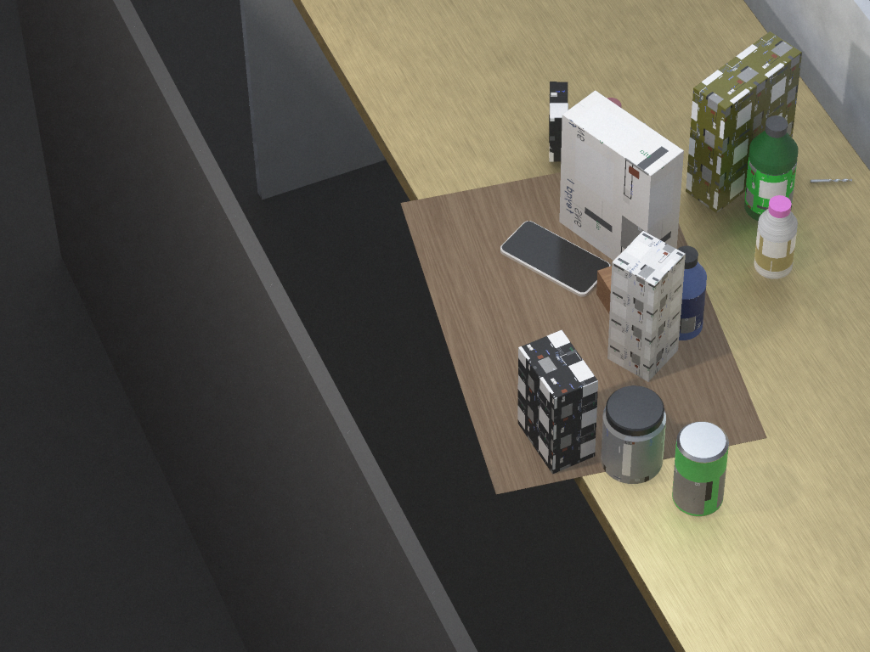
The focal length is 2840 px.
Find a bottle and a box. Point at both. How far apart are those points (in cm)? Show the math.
Bottle: pixel (776, 239), depth: about 385.0 cm
Box: pixel (556, 117), depth: about 399.4 cm
Gap across the image: about 34.1 cm
Depth gap = 399.4 - 385.0 = 14.4 cm
Distance = sqrt(gap across the image^2 + depth gap^2) = sqrt(34.1^2 + 14.4^2) = 37.0 cm
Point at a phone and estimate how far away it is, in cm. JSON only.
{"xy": [554, 258], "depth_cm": 393.0}
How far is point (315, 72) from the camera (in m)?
4.782
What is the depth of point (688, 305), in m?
3.786
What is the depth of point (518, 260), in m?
3.931
